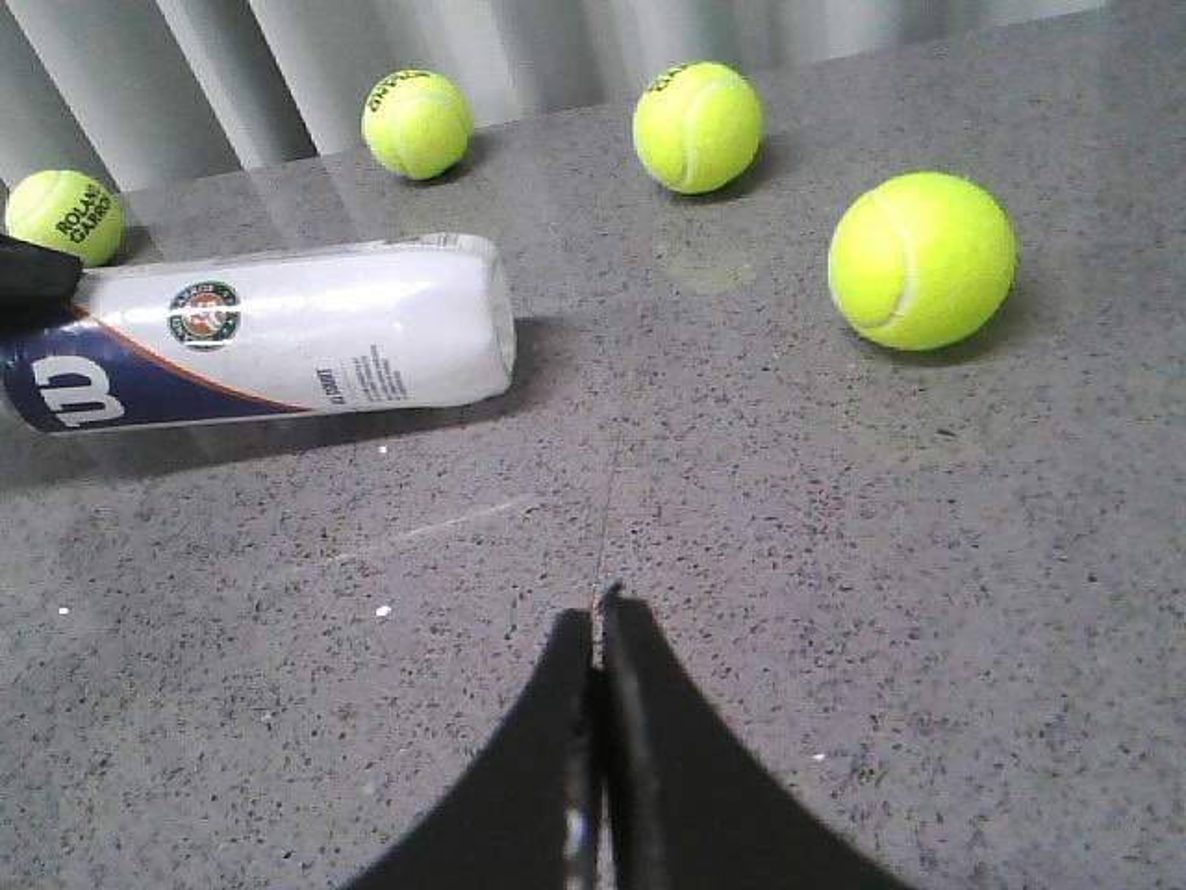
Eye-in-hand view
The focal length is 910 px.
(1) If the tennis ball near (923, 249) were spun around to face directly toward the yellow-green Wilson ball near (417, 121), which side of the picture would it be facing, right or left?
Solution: left
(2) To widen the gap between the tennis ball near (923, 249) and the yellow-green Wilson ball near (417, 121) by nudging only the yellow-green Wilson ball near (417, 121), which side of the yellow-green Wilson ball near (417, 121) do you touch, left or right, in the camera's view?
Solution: right
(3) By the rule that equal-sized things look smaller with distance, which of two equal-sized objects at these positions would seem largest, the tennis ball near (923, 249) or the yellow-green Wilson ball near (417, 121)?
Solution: the tennis ball
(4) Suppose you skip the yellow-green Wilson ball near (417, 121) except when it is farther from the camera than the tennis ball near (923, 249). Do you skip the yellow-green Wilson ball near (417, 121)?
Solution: no
